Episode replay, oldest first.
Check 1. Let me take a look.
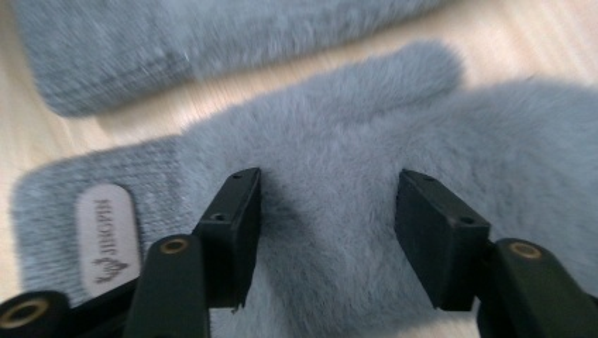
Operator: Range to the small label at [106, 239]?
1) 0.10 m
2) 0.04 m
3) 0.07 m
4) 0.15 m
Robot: 1) 0.10 m
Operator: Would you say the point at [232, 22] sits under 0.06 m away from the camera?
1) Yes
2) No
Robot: 2) No
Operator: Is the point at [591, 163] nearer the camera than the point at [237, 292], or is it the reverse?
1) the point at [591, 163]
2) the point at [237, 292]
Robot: 2) the point at [237, 292]
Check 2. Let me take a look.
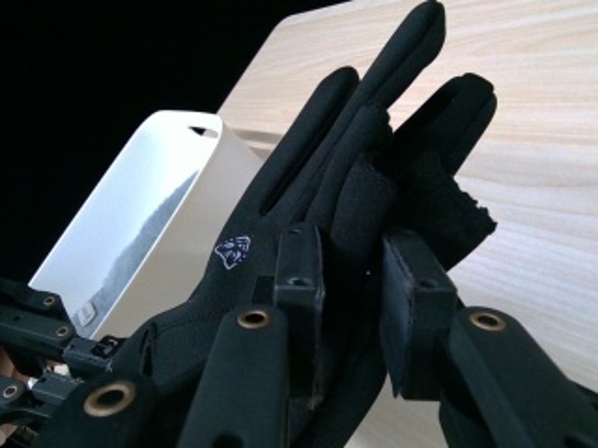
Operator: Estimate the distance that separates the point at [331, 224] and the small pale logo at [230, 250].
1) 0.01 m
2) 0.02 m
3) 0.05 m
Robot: 3) 0.05 m
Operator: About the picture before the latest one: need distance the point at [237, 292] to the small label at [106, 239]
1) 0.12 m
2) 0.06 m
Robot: 2) 0.06 m
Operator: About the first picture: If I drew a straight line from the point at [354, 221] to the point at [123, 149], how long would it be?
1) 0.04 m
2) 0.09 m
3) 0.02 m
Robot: 2) 0.09 m
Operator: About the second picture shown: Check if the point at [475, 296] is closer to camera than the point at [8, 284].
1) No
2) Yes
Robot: 1) No
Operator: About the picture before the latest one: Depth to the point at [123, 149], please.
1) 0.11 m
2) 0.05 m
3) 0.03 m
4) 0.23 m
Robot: 1) 0.11 m
